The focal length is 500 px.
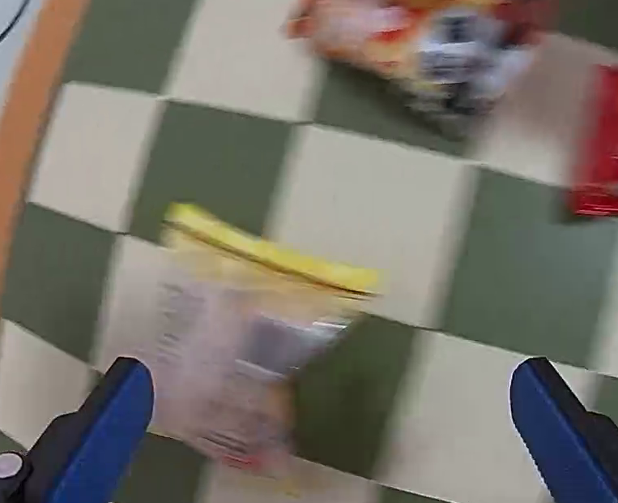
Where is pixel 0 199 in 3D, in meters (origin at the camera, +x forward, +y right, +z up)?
(0.279, -0.203, 0.031)

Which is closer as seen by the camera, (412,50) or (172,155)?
(412,50)

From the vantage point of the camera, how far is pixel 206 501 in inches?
9.26

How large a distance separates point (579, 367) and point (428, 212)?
100 mm

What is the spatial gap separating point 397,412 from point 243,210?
119 mm

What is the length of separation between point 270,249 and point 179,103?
4.11 inches

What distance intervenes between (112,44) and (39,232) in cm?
12.1

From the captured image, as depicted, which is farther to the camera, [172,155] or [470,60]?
[172,155]

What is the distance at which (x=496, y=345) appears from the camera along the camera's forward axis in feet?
0.672

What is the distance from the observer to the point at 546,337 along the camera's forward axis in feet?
0.654

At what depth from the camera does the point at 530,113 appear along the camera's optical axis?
20.5cm

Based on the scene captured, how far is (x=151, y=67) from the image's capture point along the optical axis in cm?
25.4

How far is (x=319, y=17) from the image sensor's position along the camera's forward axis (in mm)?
217

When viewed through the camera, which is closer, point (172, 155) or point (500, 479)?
point (500, 479)

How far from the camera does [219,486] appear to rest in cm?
23.4

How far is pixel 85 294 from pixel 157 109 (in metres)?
0.109

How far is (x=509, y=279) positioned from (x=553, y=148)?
0.206ft

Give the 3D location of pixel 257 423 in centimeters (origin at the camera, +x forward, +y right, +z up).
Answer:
(20.0, -2.2, -7.2)

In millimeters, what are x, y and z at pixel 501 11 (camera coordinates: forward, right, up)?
(182, 82, 101)

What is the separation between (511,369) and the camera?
0.664 feet

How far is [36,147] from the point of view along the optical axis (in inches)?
10.74
